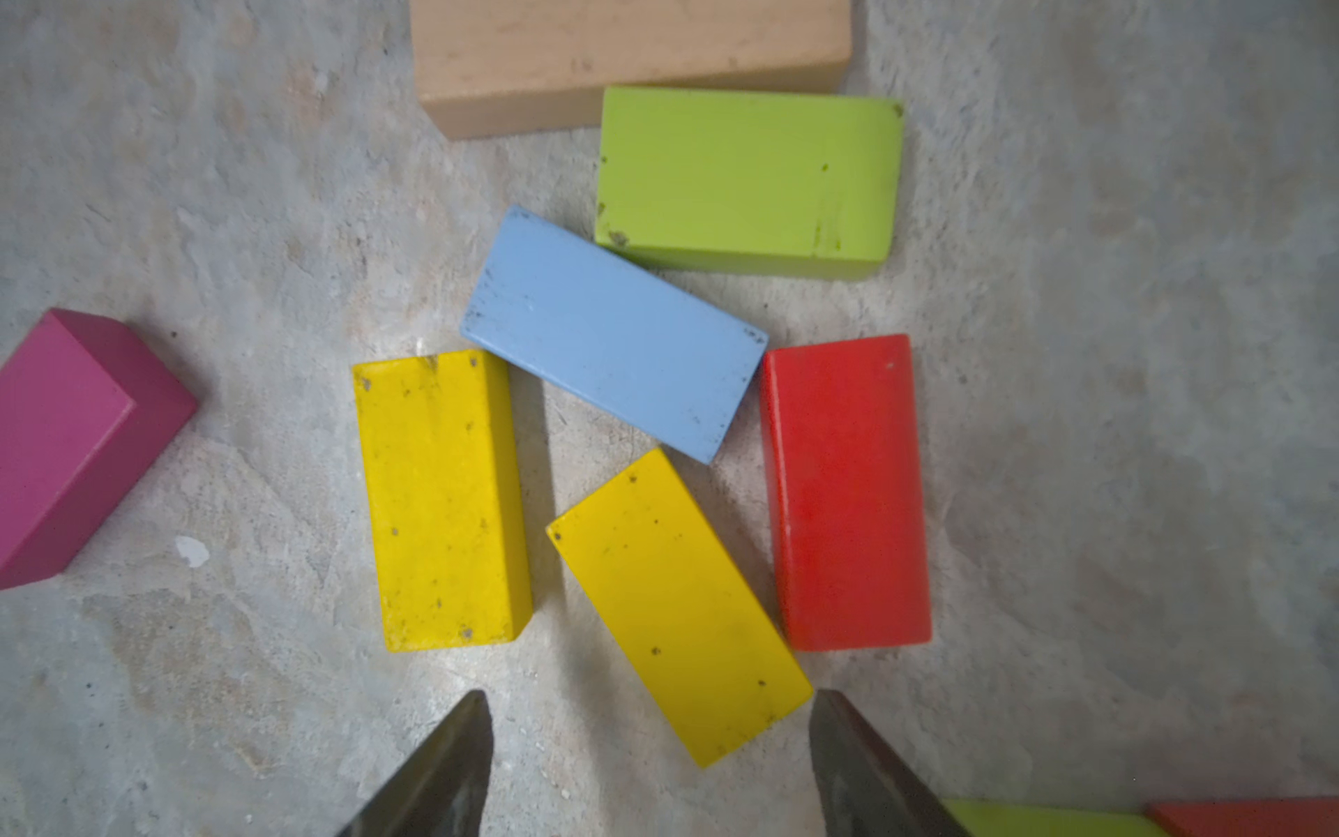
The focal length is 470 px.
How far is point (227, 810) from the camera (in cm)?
12.6
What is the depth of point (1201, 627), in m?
0.111
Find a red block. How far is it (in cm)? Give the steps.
Pixel: (839, 390)
Edge pixels: (769, 499), (920, 488)
Span in the image = sqrt((920 - 769)**2 + (499 - 488)**2) = 151 px
Physical span ~ 3.1 cm
Depth = focal length * physical span / span in the image = 470 * 3.1 / 151 = 9.6 cm
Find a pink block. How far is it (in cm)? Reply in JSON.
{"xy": [95, 405], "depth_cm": 10.7}
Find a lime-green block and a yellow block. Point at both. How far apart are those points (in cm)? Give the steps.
Lime-green block: pixel (741, 181), depth ~ 9.7 cm
Yellow block: pixel (644, 553), depth ~ 10.1 cm
Offset in the image plane ~ 7.5 cm
Depth offset = 10.1 - 9.7 = 0.4 cm
Total distance = sqrt(offset in the image plane**2 + depth offset**2) = sqrt(7.5**2 + 0.4**2) = 7.5 cm
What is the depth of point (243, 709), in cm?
12.4
